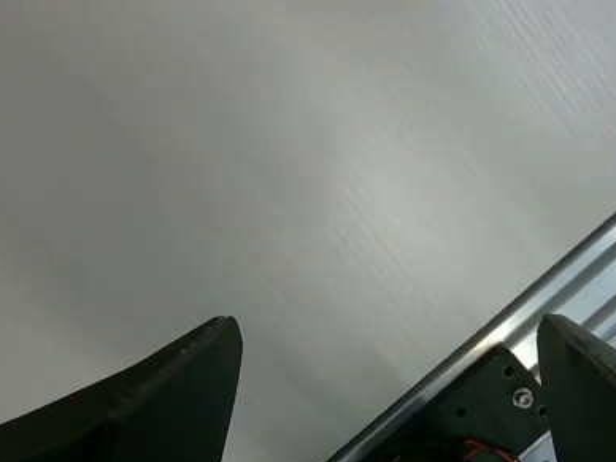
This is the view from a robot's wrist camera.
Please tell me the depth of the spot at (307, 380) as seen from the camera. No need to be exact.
Close to 0.38m.
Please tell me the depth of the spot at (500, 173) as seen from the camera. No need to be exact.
Close to 0.36m.
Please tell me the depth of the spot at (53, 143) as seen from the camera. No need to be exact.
Close to 0.34m.
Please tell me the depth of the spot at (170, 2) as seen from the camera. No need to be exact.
Close to 0.33m.
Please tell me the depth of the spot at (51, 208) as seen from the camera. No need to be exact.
Close to 0.35m.
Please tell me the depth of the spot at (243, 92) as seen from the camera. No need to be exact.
Close to 0.34m.
